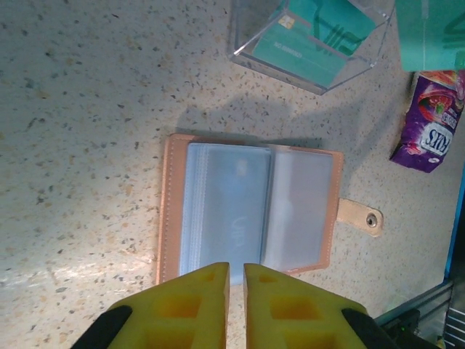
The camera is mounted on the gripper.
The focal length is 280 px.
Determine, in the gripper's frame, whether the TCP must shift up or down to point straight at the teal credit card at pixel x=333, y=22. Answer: Up
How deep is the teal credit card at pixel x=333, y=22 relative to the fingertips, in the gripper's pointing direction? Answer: 0.147m
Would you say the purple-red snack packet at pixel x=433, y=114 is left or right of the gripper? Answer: Right
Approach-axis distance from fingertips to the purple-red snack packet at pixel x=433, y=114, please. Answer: 0.268m
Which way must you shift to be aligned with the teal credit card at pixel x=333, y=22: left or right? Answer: Right
